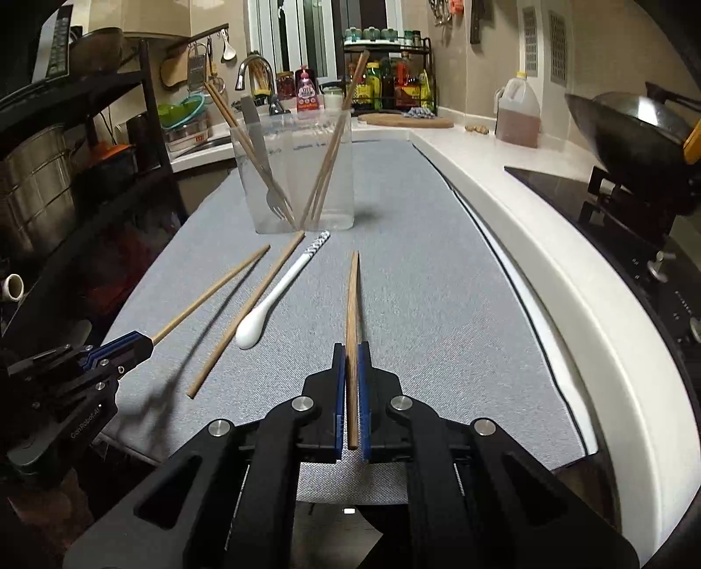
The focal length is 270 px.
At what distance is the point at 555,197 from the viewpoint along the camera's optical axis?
0.964 feet

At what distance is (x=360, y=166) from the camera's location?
0.54 metres

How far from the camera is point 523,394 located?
16.0cm

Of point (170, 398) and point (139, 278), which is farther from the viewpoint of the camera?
point (139, 278)

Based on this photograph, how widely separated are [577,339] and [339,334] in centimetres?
20.0

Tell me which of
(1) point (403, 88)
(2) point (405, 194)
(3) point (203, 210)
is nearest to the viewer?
(2) point (405, 194)

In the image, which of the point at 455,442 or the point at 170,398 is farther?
the point at 170,398

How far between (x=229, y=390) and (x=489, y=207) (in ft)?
1.14

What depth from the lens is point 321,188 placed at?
31.9 centimetres

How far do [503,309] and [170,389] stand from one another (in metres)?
0.31

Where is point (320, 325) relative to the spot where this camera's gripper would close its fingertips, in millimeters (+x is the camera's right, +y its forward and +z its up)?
(-26, 100, 3)

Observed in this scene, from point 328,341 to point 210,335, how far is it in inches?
4.44

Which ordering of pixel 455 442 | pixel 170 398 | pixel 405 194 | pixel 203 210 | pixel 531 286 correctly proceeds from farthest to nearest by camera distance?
pixel 203 210 > pixel 405 194 > pixel 531 286 > pixel 170 398 > pixel 455 442

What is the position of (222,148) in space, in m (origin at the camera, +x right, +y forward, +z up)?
(-0.416, 0.726, 0.453)

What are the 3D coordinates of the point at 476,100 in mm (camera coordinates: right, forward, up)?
(436, 684, 640)

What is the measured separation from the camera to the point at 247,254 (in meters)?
0.32

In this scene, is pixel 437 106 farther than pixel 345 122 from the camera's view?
Yes

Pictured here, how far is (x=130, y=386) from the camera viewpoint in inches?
6.96

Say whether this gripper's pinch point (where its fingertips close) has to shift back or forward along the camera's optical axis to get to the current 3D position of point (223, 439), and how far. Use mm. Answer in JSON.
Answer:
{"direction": "back", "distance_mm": 69}

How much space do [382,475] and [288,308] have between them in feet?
0.55

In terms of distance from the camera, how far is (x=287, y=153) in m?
0.28

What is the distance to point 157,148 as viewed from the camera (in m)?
0.64

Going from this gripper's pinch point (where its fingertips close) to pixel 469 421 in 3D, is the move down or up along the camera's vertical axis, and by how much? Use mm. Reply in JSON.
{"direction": "down", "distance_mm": 55}

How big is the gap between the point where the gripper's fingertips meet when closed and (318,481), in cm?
8.5

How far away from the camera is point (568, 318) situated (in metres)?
0.17

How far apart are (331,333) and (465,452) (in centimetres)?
16.7

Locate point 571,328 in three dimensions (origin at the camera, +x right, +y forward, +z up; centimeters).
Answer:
(17.9, 16.0, -3.4)
